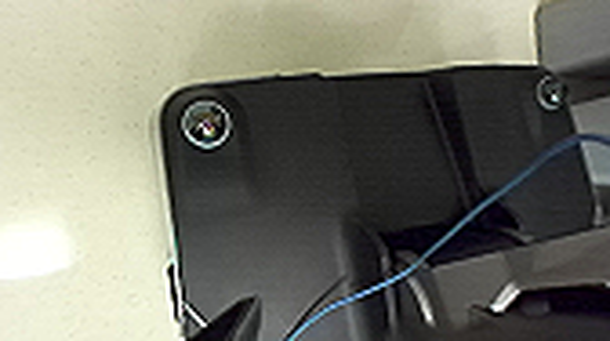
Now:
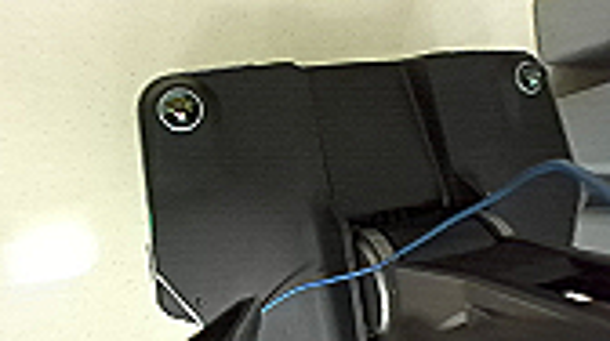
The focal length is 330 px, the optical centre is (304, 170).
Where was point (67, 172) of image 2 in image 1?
[62, 181]
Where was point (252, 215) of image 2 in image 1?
[282, 237]
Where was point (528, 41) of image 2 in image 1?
[529, 52]
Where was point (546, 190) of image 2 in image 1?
[565, 206]
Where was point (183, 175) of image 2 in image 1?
[209, 194]
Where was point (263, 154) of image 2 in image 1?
[292, 171]
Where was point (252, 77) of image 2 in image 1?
[279, 89]
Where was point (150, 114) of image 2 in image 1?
[174, 127]
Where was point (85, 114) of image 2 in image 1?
[82, 118]
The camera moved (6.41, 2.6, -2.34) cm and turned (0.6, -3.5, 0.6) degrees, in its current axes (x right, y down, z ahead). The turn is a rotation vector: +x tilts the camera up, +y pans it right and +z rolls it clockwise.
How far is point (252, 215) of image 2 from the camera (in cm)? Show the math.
Same point in image 1: (282, 237)
Lens distortion: small
Without the rotation = (282, 237) rotated by (-0.6, 3.5, -0.6) degrees = (303, 241)
Shift in x = 303 - 252 = 51 px
Pixels from centre = 303 - 304 = -1 px
Depth = (focal length * move right - pixels from centre * move ahead) / shift = (330 * 6.41 - (-1) * (-2.34)) / 51 = (2115.3 - 2.34) / 51 = 2112.96 / 51 = 41.4 cm
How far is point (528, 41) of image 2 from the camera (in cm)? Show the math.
Same point in image 1: (529, 52)
Lens distortion: small
Without the rotation = (529, 52) rotated by (-0.6, 3.5, -0.6) degrees = (558, 48)
Shift in x = 558 - 528 = 30 px
Pixels from centre = 558 - 304 = 254 px
Depth = (focal length * move right - pixels from centre * move ahead) / shift = (330 * 6.41 - 254 * (-2.34)) / 30 = (2115.3 - (-594.36)) / 30 = 2709.66 / 30 = 90.3 cm
